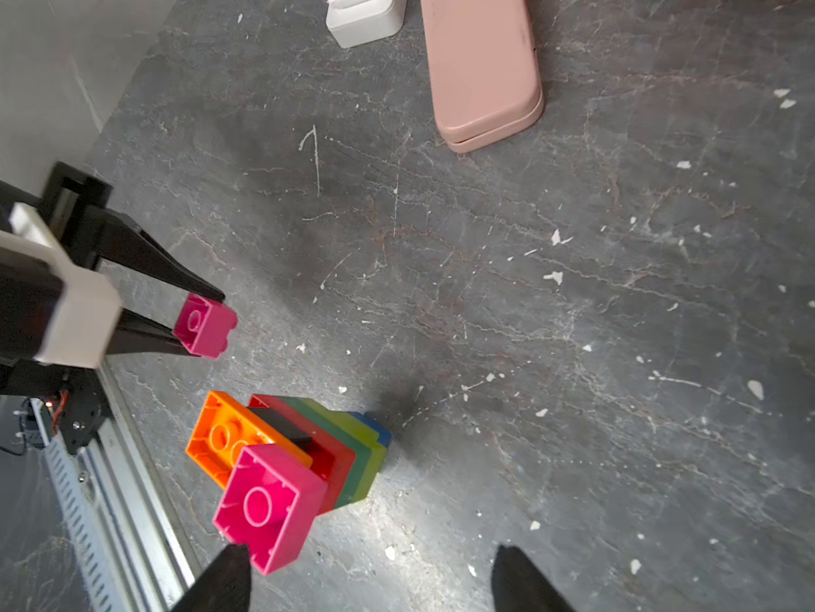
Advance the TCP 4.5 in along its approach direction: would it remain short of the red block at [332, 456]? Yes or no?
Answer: no
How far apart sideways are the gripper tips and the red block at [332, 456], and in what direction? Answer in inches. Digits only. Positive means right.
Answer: -0.9
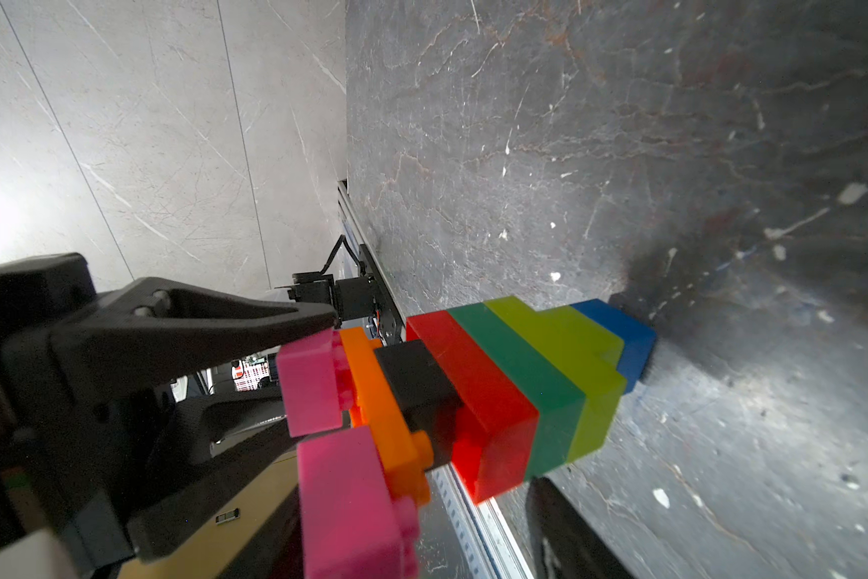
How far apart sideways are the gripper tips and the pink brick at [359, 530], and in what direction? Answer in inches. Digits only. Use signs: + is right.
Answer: -0.6
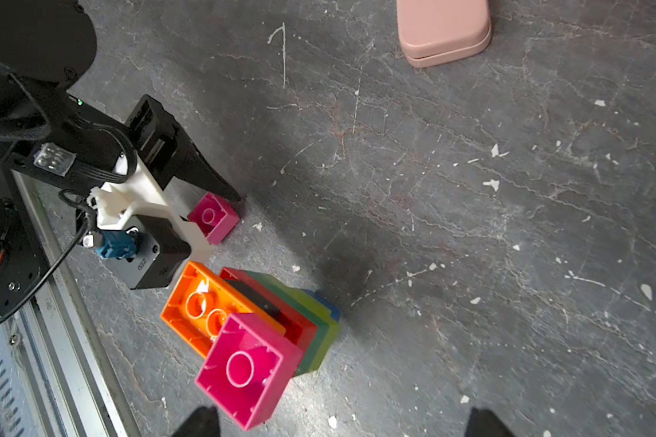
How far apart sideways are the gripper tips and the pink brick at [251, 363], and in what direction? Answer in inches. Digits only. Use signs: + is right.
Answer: -1.6
